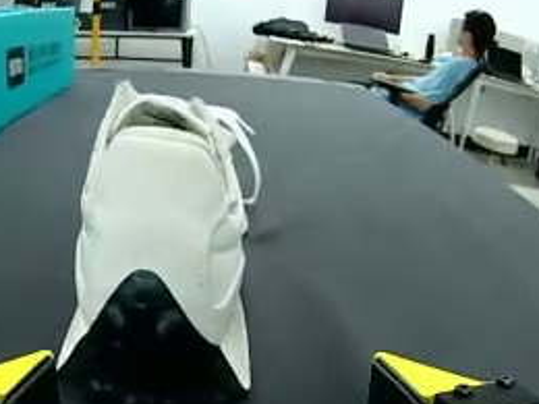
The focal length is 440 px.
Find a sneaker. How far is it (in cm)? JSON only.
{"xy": [158, 334], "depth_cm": 15.2}
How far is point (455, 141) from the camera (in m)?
2.933
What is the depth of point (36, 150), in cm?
47.1
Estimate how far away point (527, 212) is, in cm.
41.0
